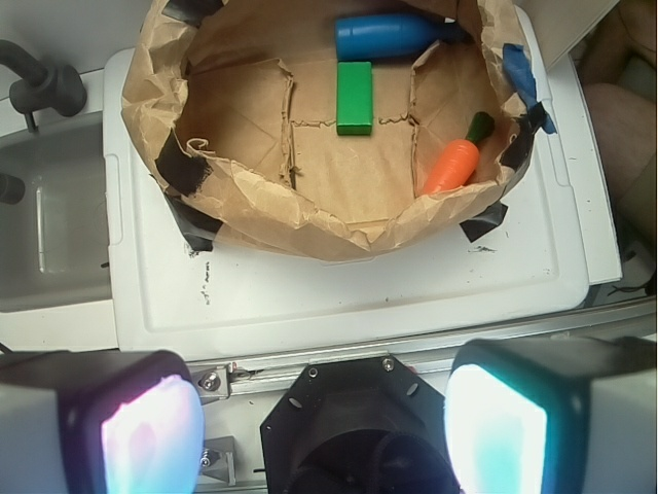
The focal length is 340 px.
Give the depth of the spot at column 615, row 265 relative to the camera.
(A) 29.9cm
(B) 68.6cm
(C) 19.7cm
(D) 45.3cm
(A) 29.9cm
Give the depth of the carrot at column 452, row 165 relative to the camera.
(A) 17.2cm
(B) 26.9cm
(B) 26.9cm
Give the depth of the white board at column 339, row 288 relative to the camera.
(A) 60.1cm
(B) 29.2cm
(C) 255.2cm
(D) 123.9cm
(B) 29.2cm
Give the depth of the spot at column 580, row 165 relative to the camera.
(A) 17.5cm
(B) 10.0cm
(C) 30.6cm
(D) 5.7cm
(C) 30.6cm
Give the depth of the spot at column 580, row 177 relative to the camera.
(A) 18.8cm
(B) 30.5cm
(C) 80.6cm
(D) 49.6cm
(B) 30.5cm
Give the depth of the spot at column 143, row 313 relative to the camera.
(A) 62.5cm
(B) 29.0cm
(B) 29.0cm
